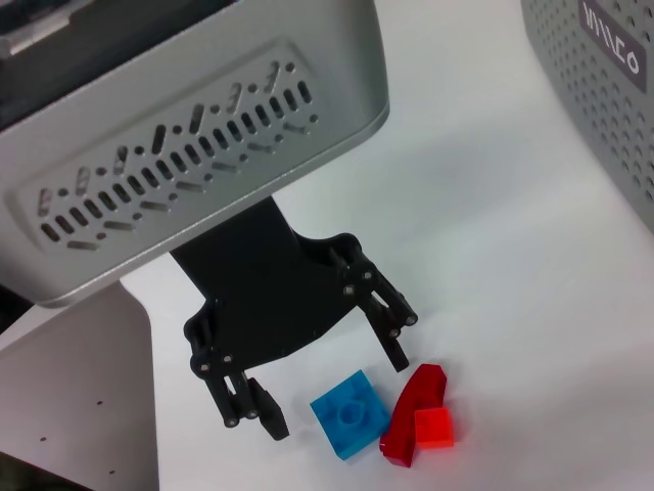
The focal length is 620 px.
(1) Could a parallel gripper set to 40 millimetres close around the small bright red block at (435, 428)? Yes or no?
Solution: yes
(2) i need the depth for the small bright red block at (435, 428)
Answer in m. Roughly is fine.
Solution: 0.29 metres
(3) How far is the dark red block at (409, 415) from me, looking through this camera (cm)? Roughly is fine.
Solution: 29 centimetres
